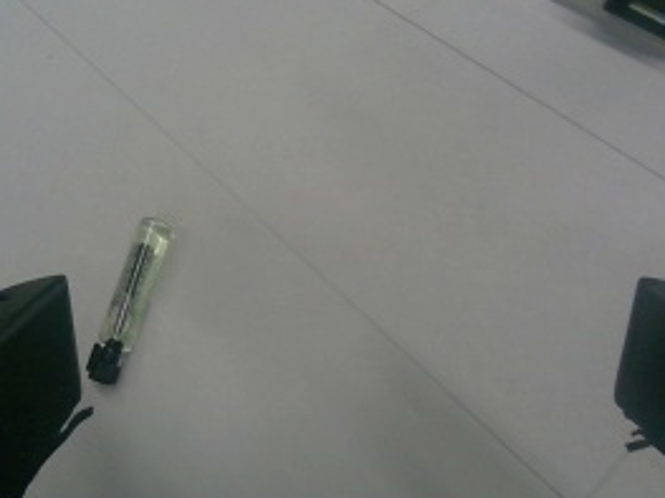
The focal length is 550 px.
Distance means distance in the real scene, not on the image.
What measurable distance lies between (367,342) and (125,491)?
79mm

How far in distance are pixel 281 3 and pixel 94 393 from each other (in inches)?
6.26

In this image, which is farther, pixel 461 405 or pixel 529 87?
pixel 529 87

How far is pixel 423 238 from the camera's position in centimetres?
17.0

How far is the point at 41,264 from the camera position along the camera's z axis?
17.6cm

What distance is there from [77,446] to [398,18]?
7.13 inches

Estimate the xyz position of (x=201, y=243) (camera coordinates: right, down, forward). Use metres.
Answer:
(-0.043, -0.002, 0.175)

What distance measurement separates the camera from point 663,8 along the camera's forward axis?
182 millimetres

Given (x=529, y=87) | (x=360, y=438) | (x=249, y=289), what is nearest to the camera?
(x=360, y=438)

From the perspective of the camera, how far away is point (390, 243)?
0.559 ft

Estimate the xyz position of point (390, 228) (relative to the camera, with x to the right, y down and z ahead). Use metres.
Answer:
(0.018, -0.006, 0.173)

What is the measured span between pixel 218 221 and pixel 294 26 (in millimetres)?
85

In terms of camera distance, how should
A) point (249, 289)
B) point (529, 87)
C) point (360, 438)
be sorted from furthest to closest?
point (529, 87) > point (249, 289) > point (360, 438)

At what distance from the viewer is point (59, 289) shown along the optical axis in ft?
0.269

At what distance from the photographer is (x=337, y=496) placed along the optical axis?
141 millimetres

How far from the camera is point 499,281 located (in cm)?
16.3

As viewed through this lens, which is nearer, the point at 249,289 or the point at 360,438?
the point at 360,438

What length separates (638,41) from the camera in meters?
0.194

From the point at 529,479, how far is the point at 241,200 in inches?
4.58

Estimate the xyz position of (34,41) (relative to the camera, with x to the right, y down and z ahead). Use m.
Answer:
(-0.123, -0.085, 0.219)

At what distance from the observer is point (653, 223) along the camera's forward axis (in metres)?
0.167

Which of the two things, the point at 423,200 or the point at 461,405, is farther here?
the point at 423,200

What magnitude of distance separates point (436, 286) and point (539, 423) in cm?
4.6
